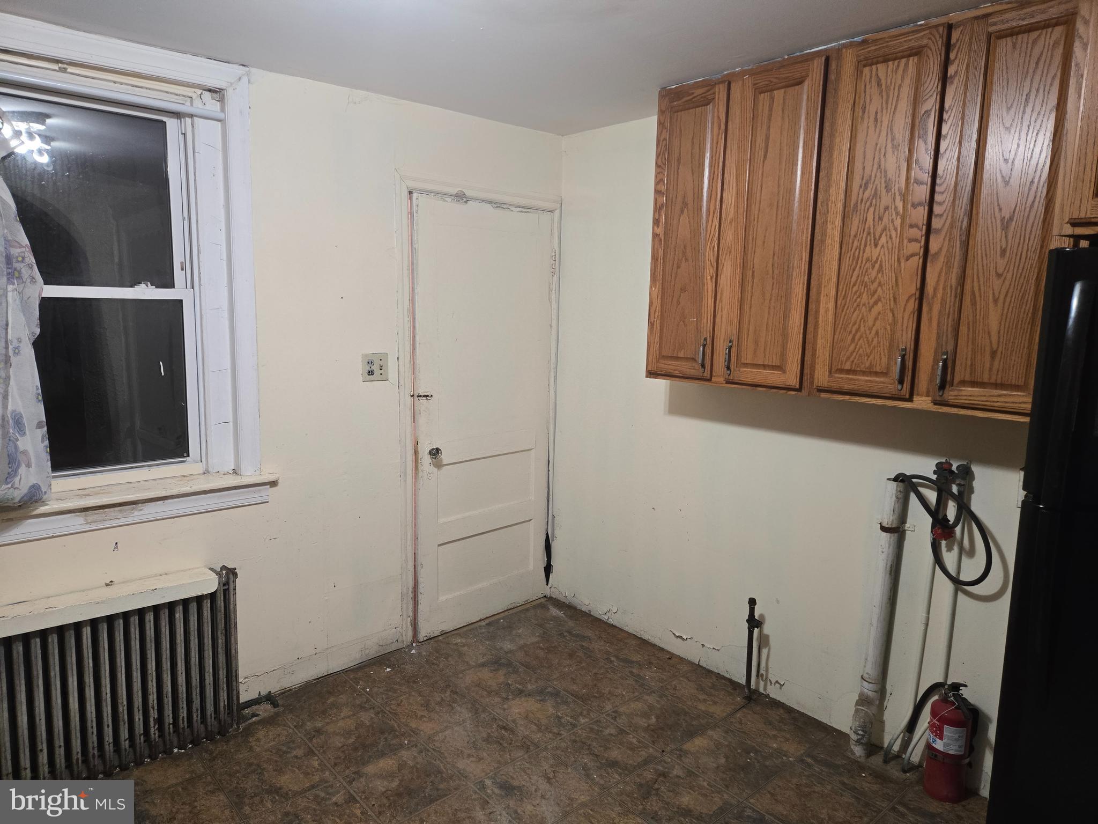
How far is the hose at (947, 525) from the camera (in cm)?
235.6
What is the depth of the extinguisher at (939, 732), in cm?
241.1
